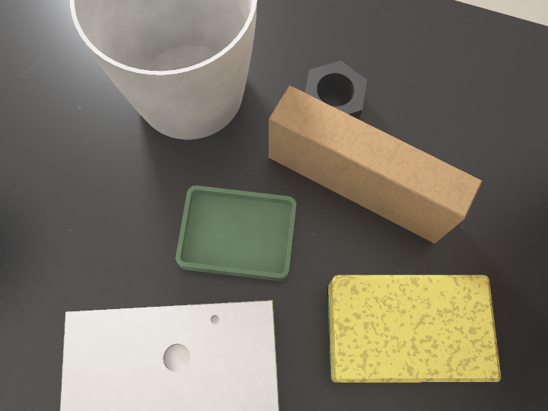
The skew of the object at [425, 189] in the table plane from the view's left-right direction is 29 deg.
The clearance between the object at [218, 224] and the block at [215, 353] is 17 millimeters.
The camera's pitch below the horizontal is 72 deg.
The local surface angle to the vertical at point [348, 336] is 90 deg.
